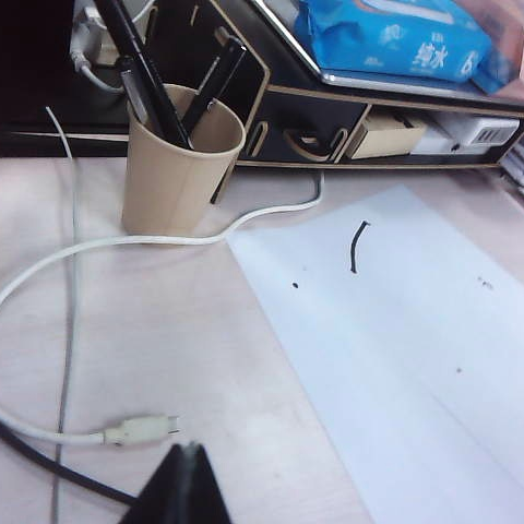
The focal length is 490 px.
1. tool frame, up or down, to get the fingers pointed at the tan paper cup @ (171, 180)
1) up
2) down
2
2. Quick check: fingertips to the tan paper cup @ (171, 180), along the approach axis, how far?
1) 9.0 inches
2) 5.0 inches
1
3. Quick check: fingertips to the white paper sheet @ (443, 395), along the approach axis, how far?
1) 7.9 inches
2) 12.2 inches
1
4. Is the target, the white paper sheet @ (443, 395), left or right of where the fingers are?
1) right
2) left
1
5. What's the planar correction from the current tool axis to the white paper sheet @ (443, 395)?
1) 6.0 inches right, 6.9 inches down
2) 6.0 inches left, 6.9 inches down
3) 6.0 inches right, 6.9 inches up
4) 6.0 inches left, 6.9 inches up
1
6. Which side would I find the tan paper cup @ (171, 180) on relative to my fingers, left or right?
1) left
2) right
1
